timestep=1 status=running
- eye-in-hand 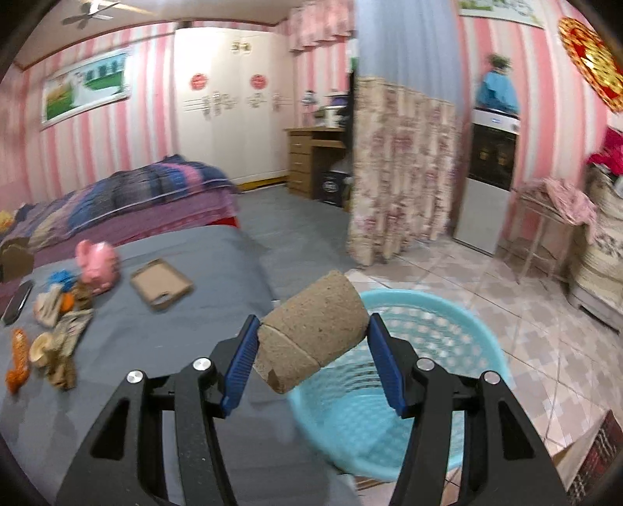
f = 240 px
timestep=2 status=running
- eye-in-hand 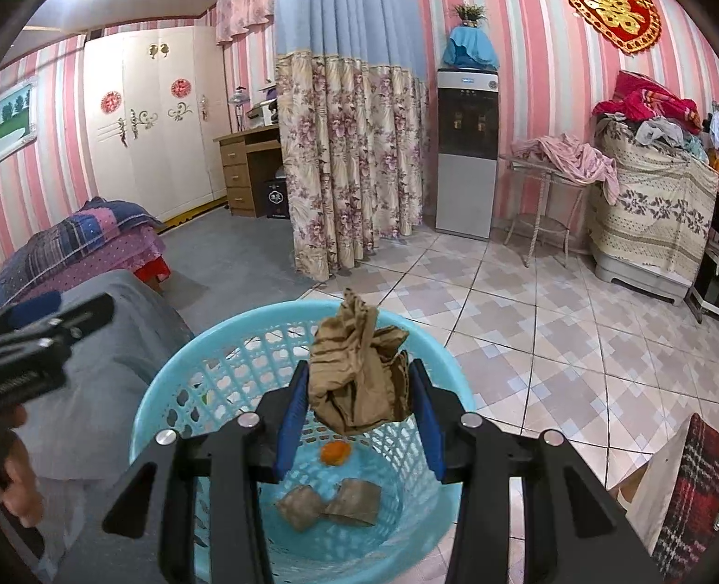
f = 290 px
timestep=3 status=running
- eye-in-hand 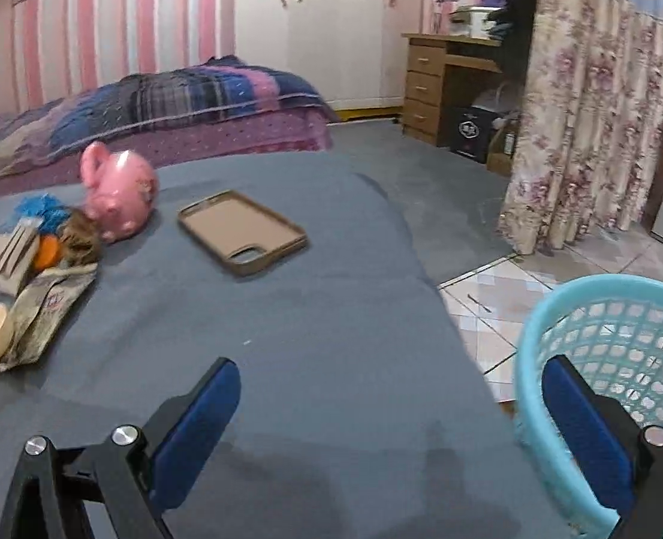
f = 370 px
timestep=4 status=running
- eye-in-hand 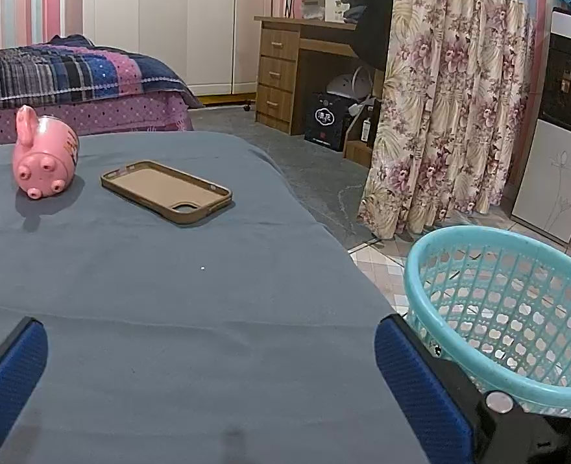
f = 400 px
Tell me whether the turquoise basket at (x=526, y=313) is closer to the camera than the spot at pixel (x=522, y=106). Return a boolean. true
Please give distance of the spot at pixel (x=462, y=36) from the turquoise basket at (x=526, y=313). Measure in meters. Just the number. 1.03
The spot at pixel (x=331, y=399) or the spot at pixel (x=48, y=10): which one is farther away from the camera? spot at pixel (x=48, y=10)
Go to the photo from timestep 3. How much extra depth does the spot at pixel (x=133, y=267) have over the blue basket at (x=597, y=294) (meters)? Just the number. 0.04
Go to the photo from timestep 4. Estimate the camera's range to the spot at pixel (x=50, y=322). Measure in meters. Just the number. 0.23
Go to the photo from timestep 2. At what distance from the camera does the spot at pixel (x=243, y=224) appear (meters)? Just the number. 2.09
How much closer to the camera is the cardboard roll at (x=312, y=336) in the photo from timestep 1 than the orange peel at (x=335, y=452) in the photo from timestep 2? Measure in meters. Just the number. 0.24
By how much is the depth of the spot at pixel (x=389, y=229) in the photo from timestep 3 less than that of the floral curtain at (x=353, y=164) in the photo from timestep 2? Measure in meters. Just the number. 0.74
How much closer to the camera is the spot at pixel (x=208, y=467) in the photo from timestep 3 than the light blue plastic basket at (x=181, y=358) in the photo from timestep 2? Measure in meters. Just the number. 0.05
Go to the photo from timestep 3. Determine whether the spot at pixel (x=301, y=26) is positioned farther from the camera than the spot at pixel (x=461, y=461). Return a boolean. true
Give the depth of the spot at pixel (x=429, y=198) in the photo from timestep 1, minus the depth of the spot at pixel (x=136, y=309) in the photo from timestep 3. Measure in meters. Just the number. 1.05
